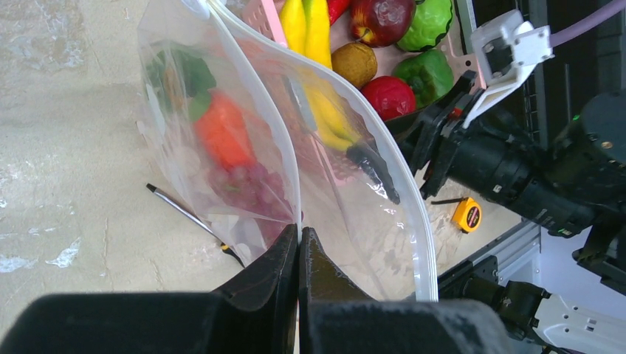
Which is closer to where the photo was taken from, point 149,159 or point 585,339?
Pretty sure it's point 149,159.
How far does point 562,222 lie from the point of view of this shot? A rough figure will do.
240 millimeters.
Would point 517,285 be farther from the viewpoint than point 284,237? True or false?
True
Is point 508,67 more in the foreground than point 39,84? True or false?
True
